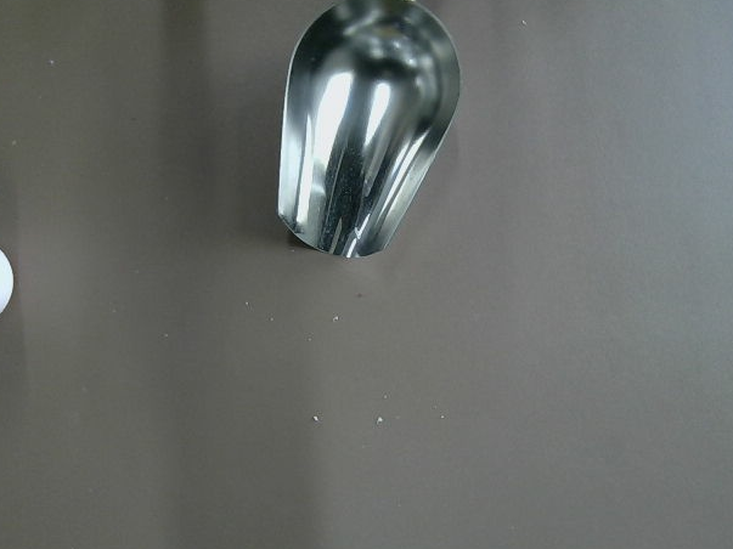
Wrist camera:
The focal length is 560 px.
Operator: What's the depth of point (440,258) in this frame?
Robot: About 348 millimetres
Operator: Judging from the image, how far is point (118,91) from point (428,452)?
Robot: About 298 millimetres
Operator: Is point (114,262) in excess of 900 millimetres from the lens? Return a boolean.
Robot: False
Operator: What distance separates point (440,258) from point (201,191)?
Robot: About 156 millimetres
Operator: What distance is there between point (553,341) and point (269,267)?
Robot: About 181 millimetres
